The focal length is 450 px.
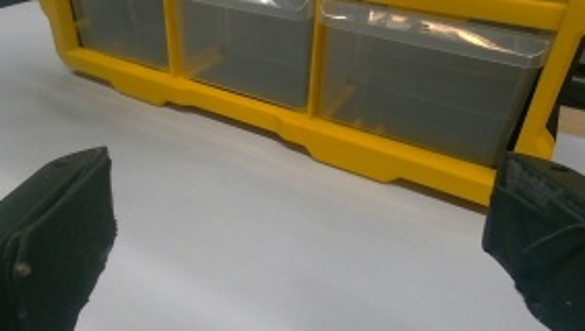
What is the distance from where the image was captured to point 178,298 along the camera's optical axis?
0.210 m

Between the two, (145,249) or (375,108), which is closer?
(145,249)

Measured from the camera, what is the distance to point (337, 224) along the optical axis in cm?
25.6

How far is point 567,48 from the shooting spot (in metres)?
0.209

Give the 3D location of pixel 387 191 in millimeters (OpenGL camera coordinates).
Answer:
(57, -16, -282)

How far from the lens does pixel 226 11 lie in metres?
0.295

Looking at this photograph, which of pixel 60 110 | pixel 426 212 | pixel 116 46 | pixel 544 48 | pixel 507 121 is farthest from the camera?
pixel 116 46

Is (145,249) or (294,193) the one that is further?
(294,193)

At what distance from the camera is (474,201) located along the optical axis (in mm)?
265

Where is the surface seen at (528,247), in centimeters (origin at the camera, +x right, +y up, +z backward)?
(4.1, -1.4, -8.4)

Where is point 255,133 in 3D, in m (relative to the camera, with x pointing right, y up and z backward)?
(-0.028, 0.024, -0.330)

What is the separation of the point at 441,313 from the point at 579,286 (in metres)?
0.146

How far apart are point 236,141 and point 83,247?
0.802ft

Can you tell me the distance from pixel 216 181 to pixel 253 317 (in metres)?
0.103

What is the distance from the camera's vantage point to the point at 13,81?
38.3 cm

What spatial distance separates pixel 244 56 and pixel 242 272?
15.4 centimetres

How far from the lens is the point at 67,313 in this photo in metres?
0.074

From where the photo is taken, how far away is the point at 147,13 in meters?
0.330

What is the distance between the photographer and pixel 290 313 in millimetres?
208

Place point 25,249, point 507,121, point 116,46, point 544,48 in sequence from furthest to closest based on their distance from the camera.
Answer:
point 116,46 → point 507,121 → point 544,48 → point 25,249

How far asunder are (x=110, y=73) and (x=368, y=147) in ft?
0.745

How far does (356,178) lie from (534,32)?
4.94 inches

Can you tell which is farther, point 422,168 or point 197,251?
point 422,168
